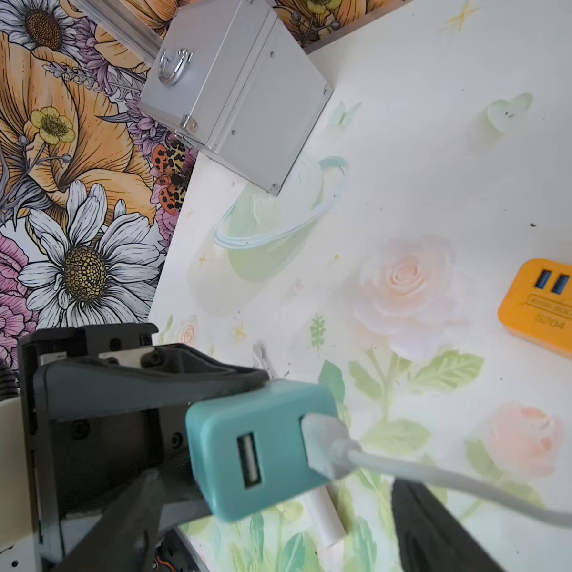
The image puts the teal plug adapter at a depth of 10 cm.
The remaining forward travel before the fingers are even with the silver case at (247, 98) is 40 cm.
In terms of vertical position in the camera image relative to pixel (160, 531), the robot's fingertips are further up.
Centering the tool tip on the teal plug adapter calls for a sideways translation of 1 cm to the left.
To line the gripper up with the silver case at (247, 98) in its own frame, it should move 4 cm to the left and 12 cm up.
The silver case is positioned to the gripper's left.
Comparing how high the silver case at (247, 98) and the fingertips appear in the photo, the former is higher.
